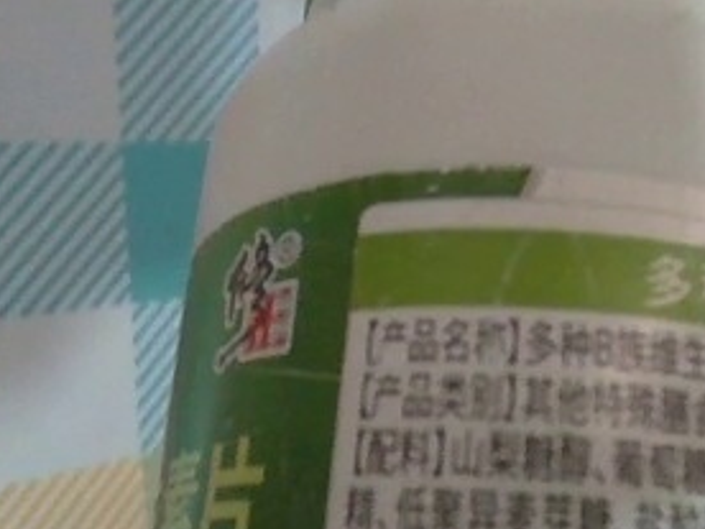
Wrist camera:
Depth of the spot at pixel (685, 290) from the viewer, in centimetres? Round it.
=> 4 cm.
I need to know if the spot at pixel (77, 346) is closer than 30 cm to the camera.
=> No.
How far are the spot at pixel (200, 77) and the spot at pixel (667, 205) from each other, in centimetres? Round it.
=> 57 cm.
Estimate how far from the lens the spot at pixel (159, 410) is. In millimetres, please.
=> 592 mm.
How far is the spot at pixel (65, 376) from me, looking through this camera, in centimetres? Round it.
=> 56 cm.
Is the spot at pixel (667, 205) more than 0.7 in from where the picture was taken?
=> Yes.
